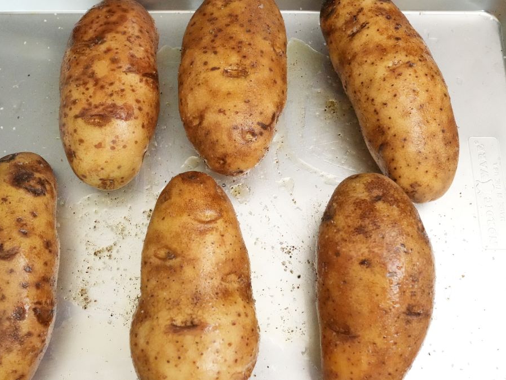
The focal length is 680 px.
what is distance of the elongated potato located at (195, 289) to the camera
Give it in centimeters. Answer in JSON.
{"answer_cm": 33.6}
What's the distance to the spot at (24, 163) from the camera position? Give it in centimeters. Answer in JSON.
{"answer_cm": 38.1}
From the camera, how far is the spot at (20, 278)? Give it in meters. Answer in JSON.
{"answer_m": 0.347}
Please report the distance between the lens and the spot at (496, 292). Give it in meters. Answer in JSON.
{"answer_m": 0.395}
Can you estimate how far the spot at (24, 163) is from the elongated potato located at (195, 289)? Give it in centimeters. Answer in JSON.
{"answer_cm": 12.5}
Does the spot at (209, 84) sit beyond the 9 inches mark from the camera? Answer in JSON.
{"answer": true}
